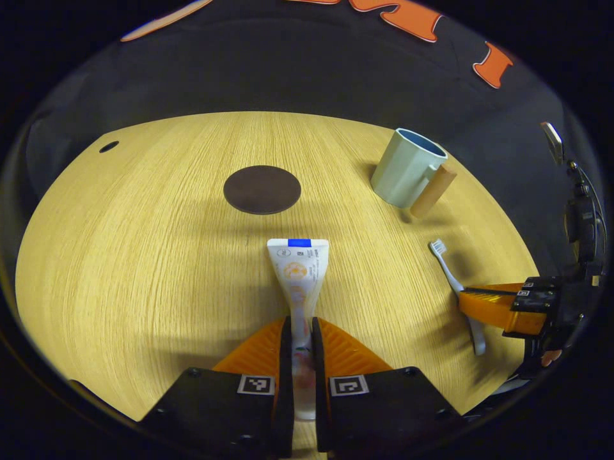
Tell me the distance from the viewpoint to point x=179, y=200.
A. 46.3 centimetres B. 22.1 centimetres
B
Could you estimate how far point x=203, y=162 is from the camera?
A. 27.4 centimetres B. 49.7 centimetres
A
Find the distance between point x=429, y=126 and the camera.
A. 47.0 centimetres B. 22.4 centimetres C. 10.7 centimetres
A
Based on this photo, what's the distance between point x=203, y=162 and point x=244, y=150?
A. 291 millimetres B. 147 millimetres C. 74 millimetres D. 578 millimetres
C
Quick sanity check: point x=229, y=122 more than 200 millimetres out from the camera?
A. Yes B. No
A
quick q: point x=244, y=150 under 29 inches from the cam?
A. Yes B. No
A
